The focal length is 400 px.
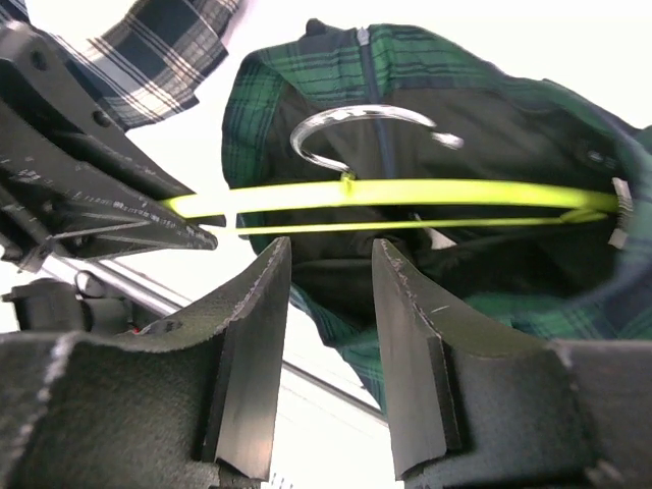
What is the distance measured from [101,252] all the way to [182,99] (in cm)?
30.2

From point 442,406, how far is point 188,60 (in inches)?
19.29

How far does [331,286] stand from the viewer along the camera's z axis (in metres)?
0.350

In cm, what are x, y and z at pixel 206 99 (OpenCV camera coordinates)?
(-18.0, -21.4, 57.5)

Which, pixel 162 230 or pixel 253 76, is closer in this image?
pixel 162 230

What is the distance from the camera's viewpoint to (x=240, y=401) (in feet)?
0.264

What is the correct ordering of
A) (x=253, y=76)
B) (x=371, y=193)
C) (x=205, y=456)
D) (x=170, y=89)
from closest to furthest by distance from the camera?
(x=205, y=456) < (x=371, y=193) < (x=253, y=76) < (x=170, y=89)

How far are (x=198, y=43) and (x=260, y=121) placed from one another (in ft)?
0.593

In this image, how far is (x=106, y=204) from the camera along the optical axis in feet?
0.629

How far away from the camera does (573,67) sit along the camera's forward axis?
0.357 metres

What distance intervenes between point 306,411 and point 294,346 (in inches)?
2.68

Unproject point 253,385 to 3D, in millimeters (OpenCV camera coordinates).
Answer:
(-17, 31, 89)

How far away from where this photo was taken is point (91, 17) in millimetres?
327

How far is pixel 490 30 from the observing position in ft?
1.310

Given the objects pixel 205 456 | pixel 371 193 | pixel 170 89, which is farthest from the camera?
pixel 170 89

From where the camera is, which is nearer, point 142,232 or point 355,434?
point 142,232

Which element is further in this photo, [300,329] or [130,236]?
[300,329]

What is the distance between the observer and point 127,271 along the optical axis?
0.597 m

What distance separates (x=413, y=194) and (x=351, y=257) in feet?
0.562

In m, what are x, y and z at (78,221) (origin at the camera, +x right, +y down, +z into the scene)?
(-0.128, -0.013, 0.201)

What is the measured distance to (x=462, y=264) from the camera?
31.3 cm

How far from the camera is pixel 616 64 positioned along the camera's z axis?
1.118 feet

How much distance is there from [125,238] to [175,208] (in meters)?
0.031
